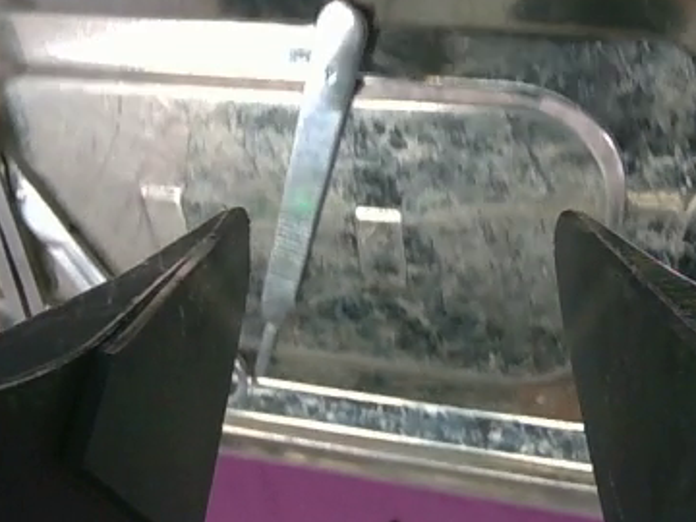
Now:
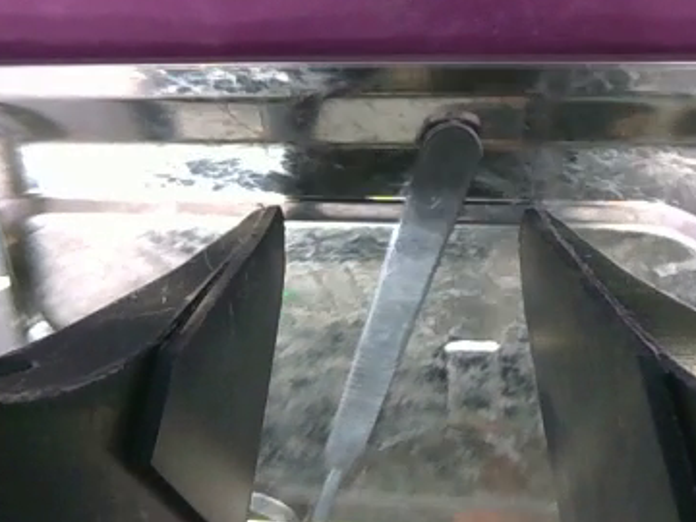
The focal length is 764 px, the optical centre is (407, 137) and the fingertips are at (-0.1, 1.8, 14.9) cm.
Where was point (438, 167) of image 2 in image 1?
[334, 46]
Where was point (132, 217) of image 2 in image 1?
[86, 82]
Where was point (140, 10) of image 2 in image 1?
out of view
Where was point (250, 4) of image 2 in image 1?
out of view
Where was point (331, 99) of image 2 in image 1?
out of view
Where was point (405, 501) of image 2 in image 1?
[334, 357]
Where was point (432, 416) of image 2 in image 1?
[349, 278]
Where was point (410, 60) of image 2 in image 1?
out of view
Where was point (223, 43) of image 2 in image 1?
out of view
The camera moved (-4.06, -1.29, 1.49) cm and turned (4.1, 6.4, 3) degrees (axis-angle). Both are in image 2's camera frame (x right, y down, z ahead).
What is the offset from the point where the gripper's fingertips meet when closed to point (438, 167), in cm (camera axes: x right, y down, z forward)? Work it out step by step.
In image 1: (334, 46)
Lens distortion: small
With the camera's turn undone = (334, 46) rotated by (-4.1, -6.4, -3) degrees = (244, 106)
Shift in x = 244 - 438 = -194 px
Pixels from centre = 244 - 407 = -163 px
Depth = (focal length · move right - pixels from centre · move ahead) / shift = (764 · (-4.06) - (-163) · 1.49) / (-194) = (-3101.84 - (-242.87)) / (-194) = -2858.97 / (-194) = 14.7 cm
Right of the camera = (x - centre x) · depth / focal length = (438 - 407) · 14.7 / 764 = 0.6 cm
Down from the camera = (y - centre y) · depth / focal length = (167 - 137) · 14.7 / 764 = 0.6 cm
Offset = (right, down, depth) - fingertips = (0.6, 0.6, 14.7) - (-0.1, 1.8, 14.9) = (0.7, -1.2, -0.2) cm
Between the fingers? maybe
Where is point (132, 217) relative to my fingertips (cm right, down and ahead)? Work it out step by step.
In image 1: (86, 82)
Lens distortion: small
With the camera's turn undone = (86, 82) rotated by (-4.1, -6.4, -3) degrees = (-20, 155)
Shift in x = -20 - 132 = -152 px
Pixels from centre = -20 - 407 = -427 px
Depth = (focal length · move right - pixels from centre · move ahead) / shift = (764 · (-4.06) - (-427) · 1.49) / (-152) = (-3101.84 - (-636.23)) / (-152) = -2465.61 / (-152) = 16.2 cm
Right of the camera = (x - centre x) · depth / focal length = (132 - 407) · 16.2 / 764 = -5.8 cm
Down from the camera = (y - centre y) · depth / focal length = (217 - 137) · 16.2 / 764 = 1.7 cm
Offset = (right, down, depth) - fingertips = (-5.8, 1.7, 16.2) - (-0.1, 1.8, 14.9) = (-5.7, -0.1, 1.3) cm
Between the fingers? no
